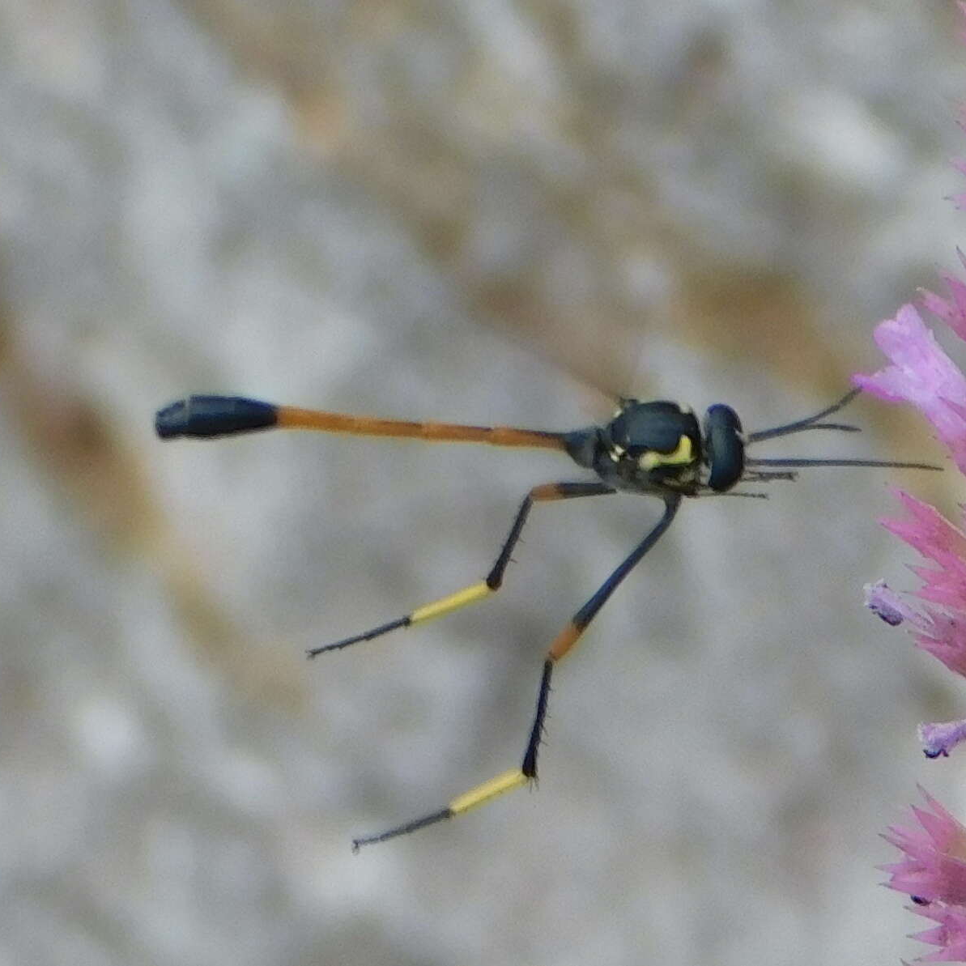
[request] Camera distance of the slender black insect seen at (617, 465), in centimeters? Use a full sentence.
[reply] The slender black insect seen at (617, 465) appears at a camera distance of 6.5 centimeters.
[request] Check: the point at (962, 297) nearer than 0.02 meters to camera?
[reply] no
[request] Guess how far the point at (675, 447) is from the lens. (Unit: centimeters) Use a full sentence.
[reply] The point at (675, 447) sits 6.4 centimeters from the camera.
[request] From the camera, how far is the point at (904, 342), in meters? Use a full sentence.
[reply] In this image, the depth of the point at (904, 342) is roughly 0.050 meters.
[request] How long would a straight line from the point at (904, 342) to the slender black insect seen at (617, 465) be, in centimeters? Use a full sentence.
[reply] Between the point at (904, 342) and the slender black insect seen at (617, 465), the distance is 1.7 centimeters.
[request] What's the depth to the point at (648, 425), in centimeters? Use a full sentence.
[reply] The range from the camera to the point at (648, 425) is 6.4 centimeters.
